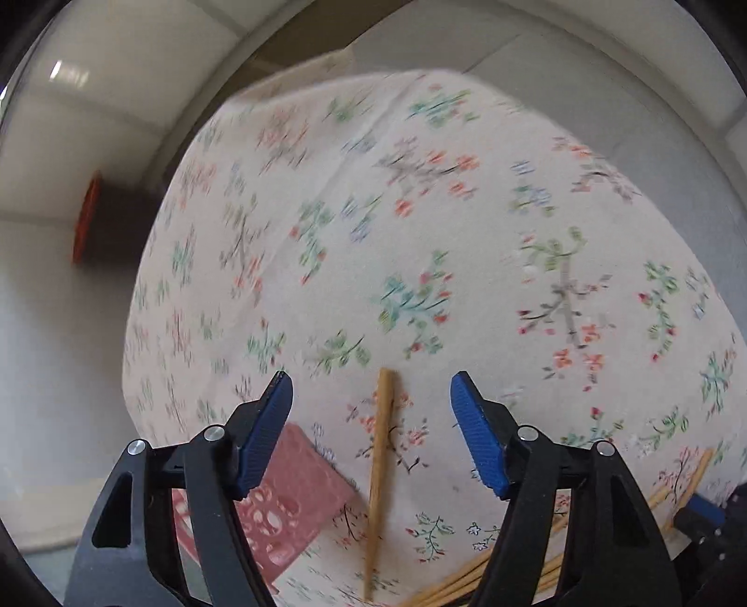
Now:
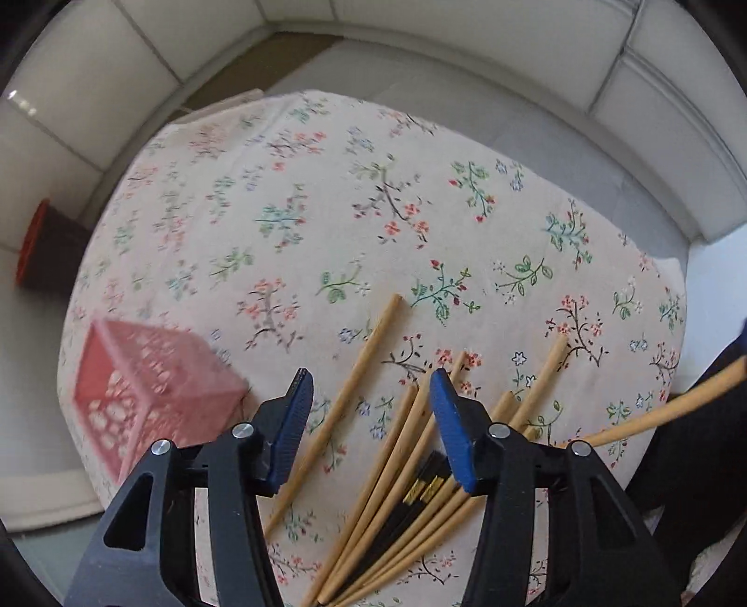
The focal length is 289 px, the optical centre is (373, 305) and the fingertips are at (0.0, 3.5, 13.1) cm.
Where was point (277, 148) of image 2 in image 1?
[397, 172]
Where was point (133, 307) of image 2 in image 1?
[205, 357]
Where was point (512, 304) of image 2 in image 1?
[643, 458]
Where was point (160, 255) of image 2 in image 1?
[233, 303]
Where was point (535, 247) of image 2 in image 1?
[688, 397]
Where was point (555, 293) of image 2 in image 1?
[679, 447]
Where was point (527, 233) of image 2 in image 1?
[688, 379]
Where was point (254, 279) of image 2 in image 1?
[371, 386]
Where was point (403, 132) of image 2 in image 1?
[591, 187]
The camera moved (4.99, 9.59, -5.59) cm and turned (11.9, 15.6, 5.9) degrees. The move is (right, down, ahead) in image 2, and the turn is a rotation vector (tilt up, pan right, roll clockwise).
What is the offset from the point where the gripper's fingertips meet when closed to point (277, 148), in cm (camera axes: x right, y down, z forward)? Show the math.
Match in image 1: (397, 172)
Lens distortion: too large to triangulate
Estimated depth ≈ 21.8 cm
Right of the camera ≈ -8.5 cm
Down from the camera ≈ -13.9 cm
Offset = (right, down, depth) - fingertips = (-8.5, -13.9, 21.8) - (0.0, 3.5, 13.1) = (-8.5, -17.4, 8.7) cm
Would closing now pinch that exact spot? no
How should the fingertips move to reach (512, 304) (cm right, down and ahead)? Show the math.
Match in image 1: (643, 458)
Lens distortion: too large to triangulate
Estimated depth ≈ 16.8 cm
Right of the camera ≈ 8.8 cm
Down from the camera ≈ -0.1 cm
Offset = (right, down, depth) - fingertips = (8.8, -0.1, 16.8) - (0.0, 3.5, 13.1) = (8.8, -3.6, 3.7) cm
Would closing now pinch that exact spot? no
